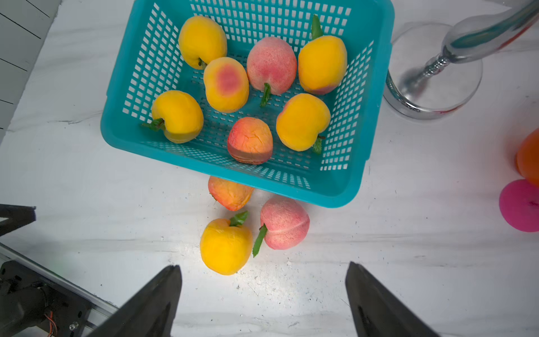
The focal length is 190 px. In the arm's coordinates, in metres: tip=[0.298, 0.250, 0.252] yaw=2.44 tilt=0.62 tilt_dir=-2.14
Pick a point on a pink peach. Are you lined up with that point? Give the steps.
Pink peach: at (284, 223)
Where the gripper would land if it went straight down: (274, 227)
Offset right in the image ≈ 0.014 m
Offset up in the image ≈ 0.005 m
Image right, in the arm's axes = (cos(yaw), sin(yaw)) = (cos(2.44), sin(2.44)) = (-0.764, 0.645)
Image up, in the arm's axes = (-sin(yaw), cos(yaw)) = (-0.645, -0.764)
Move = offset right × image right + offset up × image up = 0.014 × (-0.764, 0.645) + 0.005 × (-0.645, -0.764) = (-0.014, 0.005) m
New position = tip + move = (0.298, 0.250) + (-0.014, 0.005) = (0.284, 0.255) m
Distance to move = √((-0.014)² + 0.005²) = 0.015 m
Lined up (within 0.02 m)? 0.015 < 0.02, so yes
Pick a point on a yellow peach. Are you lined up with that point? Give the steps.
Yellow peach: at (226, 246)
Where the gripper would land if it went straight down: (274, 227)
Offset right in the image ≈ -0.067 m
Offset up in the image ≈ -0.026 m
Image right, in the arm's axes = (cos(yaw), sin(yaw)) = (cos(2.44), sin(2.44)) = (-0.764, 0.645)
Image up, in the arm's axes = (-sin(yaw), cos(yaw)) = (-0.645, -0.764)
Move = offset right × image right + offset up × image up = -0.067 × (-0.764, 0.645) + (-0.026) × (-0.645, -0.764) = (0.068, -0.023) m
New position = tip + move = (0.298, 0.250) + (0.068, -0.023) = (0.366, 0.227) m
Distance to move = √(0.068² + (-0.023)²) = 0.072 m
Lined up (within 0.02 m)? 0.072 ≥ 0.02, so no
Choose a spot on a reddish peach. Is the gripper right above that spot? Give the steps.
Reddish peach: at (230, 193)
Where the gripper would land if it went straight down: (274, 227)
Offset right in the image ≈ -0.063 m
Offset up in the image ≈ 0.044 m
Image right, in the arm's axes = (cos(yaw), sin(yaw)) = (cos(2.44), sin(2.44)) = (-0.764, 0.645)
Image up, in the arm's axes = (-sin(yaw), cos(yaw)) = (-0.645, -0.764)
Move = offset right × image right + offset up × image up = -0.063 × (-0.764, 0.645) + 0.044 × (-0.645, -0.764) = (0.020, -0.074) m
New position = tip + move = (0.298, 0.250) + (0.020, -0.074) = (0.318, 0.176) m
Distance to move = √(0.020² + (-0.074)²) = 0.077 m
Lined up (within 0.02 m)? 0.077 ≥ 0.02, so no
